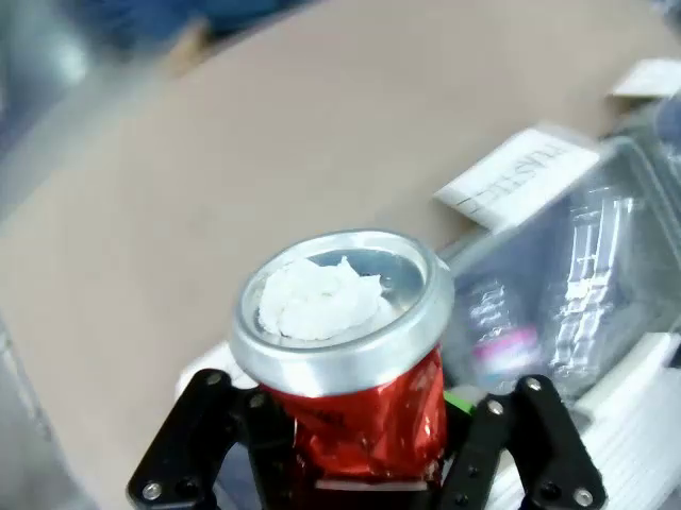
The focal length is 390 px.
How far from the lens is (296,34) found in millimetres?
411

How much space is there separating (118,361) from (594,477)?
1.438ft

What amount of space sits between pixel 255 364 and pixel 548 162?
342 millimetres

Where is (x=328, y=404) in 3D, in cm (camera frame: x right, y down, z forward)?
(-0.3, 3.4, 8.6)

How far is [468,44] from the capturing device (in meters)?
0.420

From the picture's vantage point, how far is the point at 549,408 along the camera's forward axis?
0.096 meters

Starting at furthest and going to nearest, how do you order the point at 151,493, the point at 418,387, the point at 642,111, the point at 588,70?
1. the point at 588,70
2. the point at 642,111
3. the point at 418,387
4. the point at 151,493

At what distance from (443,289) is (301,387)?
4.2 centimetres

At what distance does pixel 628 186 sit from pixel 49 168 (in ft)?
2.301

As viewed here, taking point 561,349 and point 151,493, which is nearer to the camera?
point 151,493

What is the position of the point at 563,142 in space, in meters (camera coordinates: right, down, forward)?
(0.226, -0.119, 0.334)

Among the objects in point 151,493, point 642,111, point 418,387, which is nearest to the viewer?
point 151,493

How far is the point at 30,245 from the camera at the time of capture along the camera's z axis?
0.378 m

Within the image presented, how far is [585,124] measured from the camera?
0.417 m

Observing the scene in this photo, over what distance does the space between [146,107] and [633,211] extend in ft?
1.927

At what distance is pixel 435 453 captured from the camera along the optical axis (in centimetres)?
9.6

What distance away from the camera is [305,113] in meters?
0.403

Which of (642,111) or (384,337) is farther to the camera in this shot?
(642,111)

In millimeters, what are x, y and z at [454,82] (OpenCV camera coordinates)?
(136, -213, 414)

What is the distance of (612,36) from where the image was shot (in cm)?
43.9

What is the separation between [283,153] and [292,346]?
1.119 ft

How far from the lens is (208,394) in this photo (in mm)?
104
